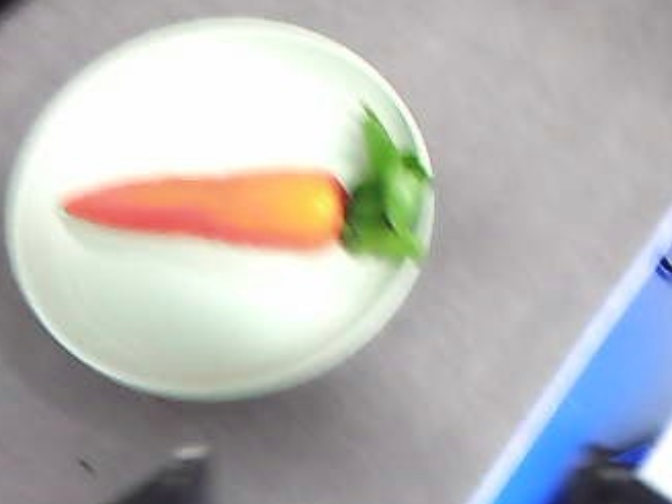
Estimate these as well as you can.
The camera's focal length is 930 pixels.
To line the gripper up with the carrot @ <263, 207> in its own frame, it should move 6.2 centimeters to the left and 4.5 centimeters down.
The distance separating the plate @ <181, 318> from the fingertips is 33.2 centimeters.
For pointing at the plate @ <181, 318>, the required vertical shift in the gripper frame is down.
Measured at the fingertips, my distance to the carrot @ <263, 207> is 31.9 centimeters.
